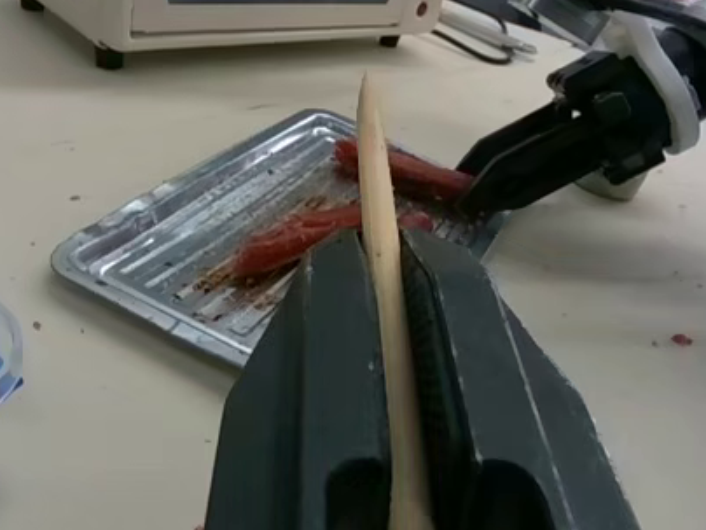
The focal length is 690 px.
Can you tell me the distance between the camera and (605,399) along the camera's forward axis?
0.28m

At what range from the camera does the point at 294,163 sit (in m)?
0.37

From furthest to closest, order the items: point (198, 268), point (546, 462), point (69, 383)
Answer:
point (198, 268) > point (69, 383) > point (546, 462)

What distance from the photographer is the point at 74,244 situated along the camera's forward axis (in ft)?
0.86

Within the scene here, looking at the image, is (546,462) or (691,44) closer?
(546,462)

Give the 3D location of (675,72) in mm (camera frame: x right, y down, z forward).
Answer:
(153, -92, 327)

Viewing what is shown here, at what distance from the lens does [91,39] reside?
0.43 meters

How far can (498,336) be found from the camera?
7.2 cm

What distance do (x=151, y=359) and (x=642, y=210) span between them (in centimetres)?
34.2

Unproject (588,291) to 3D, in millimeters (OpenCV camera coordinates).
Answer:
(116, 13, 349)

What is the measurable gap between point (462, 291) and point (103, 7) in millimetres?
416

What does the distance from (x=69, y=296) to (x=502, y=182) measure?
21.8 centimetres

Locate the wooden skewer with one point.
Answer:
[388,312]

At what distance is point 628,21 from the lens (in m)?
0.33

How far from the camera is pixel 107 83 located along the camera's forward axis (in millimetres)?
419

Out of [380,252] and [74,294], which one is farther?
[74,294]

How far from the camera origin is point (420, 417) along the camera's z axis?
7.3cm

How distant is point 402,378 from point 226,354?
16.5 centimetres
